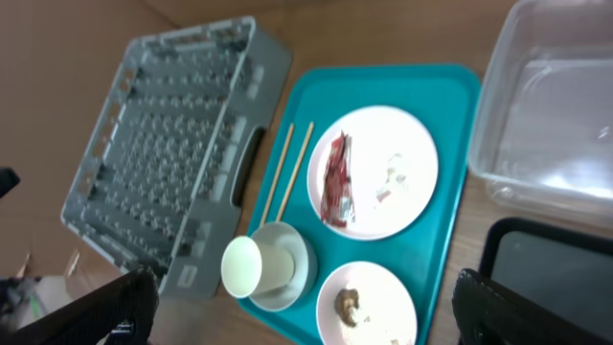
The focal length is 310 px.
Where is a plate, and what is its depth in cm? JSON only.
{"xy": [393, 143], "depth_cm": 42.8}
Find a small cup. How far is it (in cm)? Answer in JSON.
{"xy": [256, 263], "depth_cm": 40.2}
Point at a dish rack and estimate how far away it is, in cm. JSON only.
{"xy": [151, 209], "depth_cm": 68.0}
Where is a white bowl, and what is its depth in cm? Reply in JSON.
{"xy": [362, 276], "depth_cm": 39.4}
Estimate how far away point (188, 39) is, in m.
0.671
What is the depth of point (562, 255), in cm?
30.2
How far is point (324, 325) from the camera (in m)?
0.378
